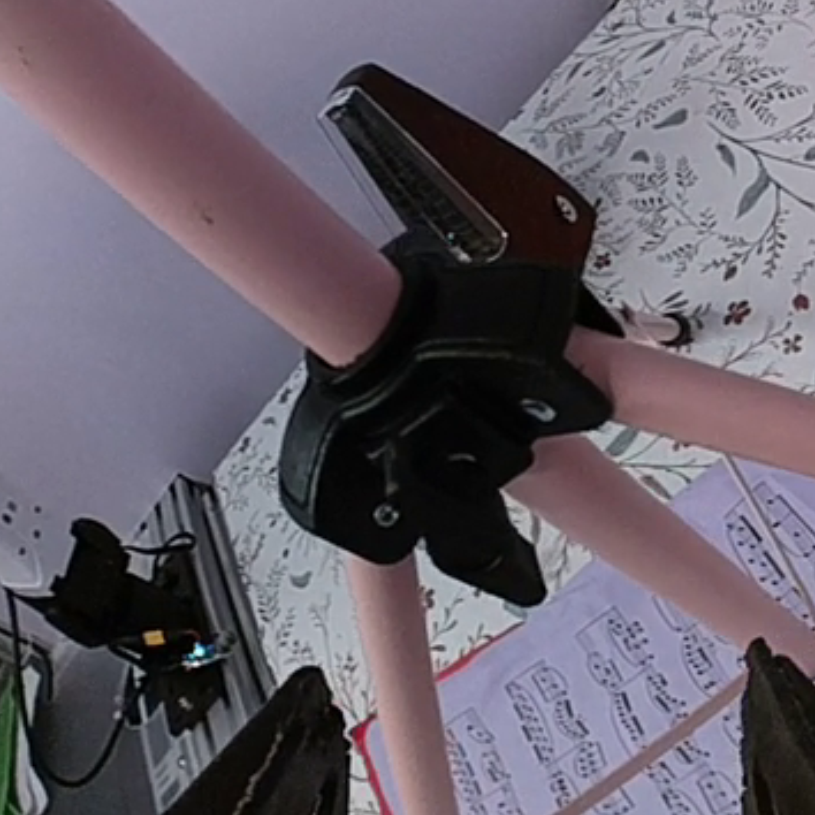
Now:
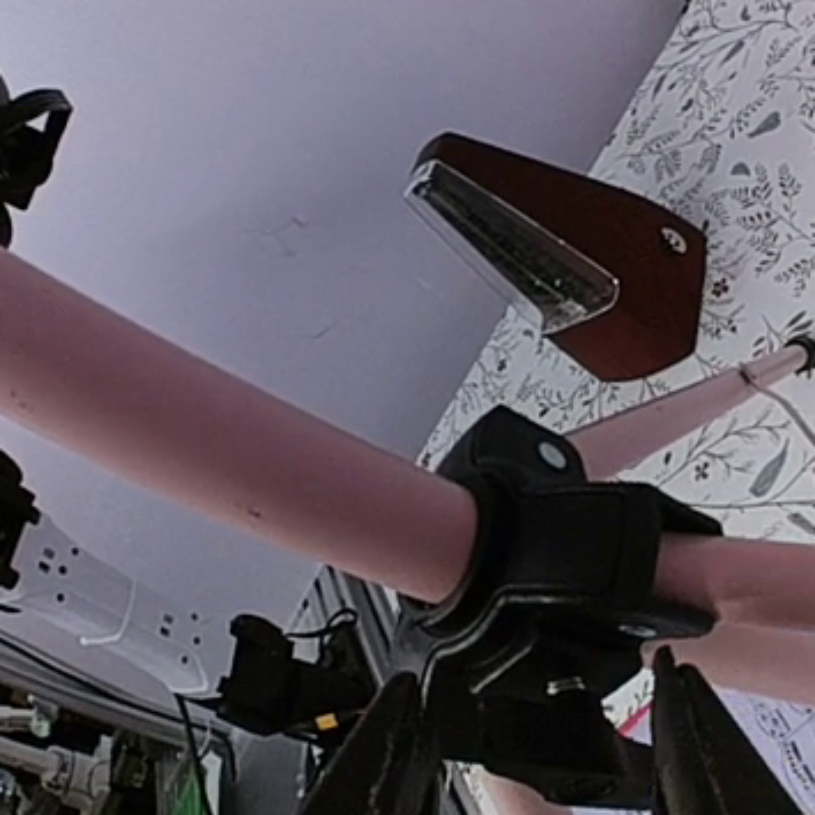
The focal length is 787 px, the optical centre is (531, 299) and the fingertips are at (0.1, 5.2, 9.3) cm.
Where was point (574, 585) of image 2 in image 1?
[493, 339]
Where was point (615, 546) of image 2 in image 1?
[535, 311]
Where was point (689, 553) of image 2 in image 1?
[589, 343]
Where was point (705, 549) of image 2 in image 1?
[610, 347]
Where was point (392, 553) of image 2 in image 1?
[319, 294]
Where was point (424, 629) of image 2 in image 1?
[331, 391]
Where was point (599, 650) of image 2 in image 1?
[496, 431]
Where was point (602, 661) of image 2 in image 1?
[498, 442]
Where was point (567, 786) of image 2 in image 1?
[451, 553]
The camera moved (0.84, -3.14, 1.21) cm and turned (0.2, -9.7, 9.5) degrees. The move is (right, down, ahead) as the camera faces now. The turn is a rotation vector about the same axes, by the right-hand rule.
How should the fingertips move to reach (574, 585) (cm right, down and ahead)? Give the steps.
Same point in image 1: (493, 339)
Lens distortion: small
With the camera's turn undone = (493, 339) rotated by (-0.2, 9.7, -9.5) degrees = (634, 337)
Parallax in y = 337 − 585 = -248 px
Pixels from centre = 337 − 299 = 38 px
Depth = (focal length × move down − pixels from centre × move ahead) ÷ parallax = (787 × (-3.14) − 38 × 1.21) ÷ (-248) = (-2471.18 − 45.98) ÷ (-248) = -2517.16 ÷ (-248) = 10.1 cm
Right of the camera ≈ 0.6 cm
Down from the camera ≈ 3.9 cm
Offset = (right, down, depth) − fingertips = (0.6, 3.9, 10.1) − (0.1, 5.2, 9.3) = (0.5, -1.3, 0.8) cm
Between the fingers? maybe
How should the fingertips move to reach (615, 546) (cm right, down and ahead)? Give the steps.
Same point in image 1: (535, 311)
Lens distortion: small
With the camera's turn undone = (535, 311) rotated by (-0.2, 9.7, -9.5) degrees = (671, 302)
Parallax in y = 302 − 546 = -244 px
Pixels from centre = 302 − 299 = 3 px
Depth = (focal length × move down − pixels from centre × move ahead) ÷ parallax = (787 × (-3.14) − 3 × 1.21) ÷ (-244) = (-2471.18 − 3.63) ÷ (-244) = -2474.81 ÷ (-244) = 10.1 cm
Right of the camera = (x − centre x) × depth ÷ focal length = (615 − 531) × 10.1 ÷ 787 = 1.1 cm
Down from the camera = (y − centre y) × depth ÷ focal length = (546 − 299) × 10.1 ÷ 787 = 3.2 cm
Offset = (right, down, depth) − fingertips = (1.1, 3.2, 10.1) − (0.1, 5.2, 9.3) = (1.0, -2.0, 0.8) cm
Between the fingers? no
